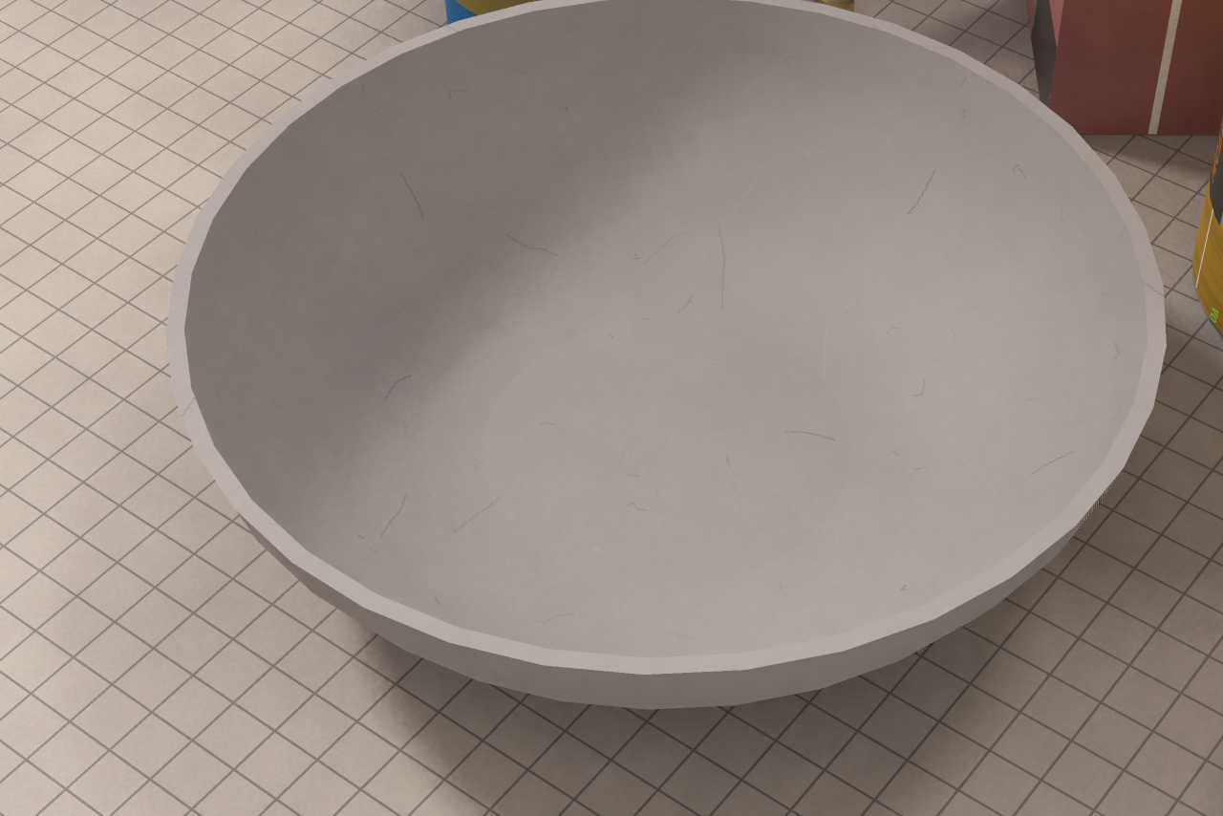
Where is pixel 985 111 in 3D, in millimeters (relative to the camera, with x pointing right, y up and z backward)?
(68, 54, -409)

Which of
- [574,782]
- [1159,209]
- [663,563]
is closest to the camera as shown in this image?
[574,782]

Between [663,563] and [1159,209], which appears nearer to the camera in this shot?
[663,563]

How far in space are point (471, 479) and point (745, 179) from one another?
0.278 ft

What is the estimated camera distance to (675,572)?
37.9 centimetres

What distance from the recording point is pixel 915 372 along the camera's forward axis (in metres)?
0.41

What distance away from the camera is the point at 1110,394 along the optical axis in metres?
0.37

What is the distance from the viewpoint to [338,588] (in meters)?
0.33

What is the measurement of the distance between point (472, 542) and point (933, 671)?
0.08 metres

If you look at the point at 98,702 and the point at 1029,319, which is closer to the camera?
the point at 98,702

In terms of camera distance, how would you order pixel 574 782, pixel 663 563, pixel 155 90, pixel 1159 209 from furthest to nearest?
pixel 155 90 > pixel 1159 209 > pixel 663 563 > pixel 574 782

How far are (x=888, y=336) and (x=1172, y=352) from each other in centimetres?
5.4

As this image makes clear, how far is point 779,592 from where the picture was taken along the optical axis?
375 mm

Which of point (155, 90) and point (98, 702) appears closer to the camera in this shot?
point (98, 702)

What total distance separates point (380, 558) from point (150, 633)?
0.04m

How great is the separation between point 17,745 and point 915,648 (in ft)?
0.48

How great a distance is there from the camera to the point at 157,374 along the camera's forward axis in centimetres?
42.2

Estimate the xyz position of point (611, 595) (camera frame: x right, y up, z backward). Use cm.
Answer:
(0.0, -3.2, -37.6)

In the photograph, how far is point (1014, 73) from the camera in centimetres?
47.9

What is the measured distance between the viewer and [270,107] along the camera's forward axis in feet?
1.57

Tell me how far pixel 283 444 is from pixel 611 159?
95mm

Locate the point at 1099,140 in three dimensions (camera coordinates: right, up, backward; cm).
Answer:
(10.1, 5.5, -46.2)

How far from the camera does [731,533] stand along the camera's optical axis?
385mm
